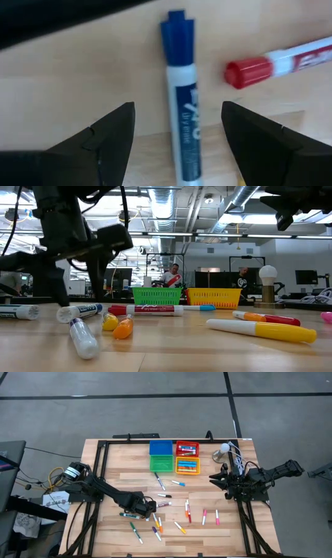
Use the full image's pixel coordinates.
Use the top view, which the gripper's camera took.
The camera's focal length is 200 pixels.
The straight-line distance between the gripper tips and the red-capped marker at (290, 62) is 7.4 cm.
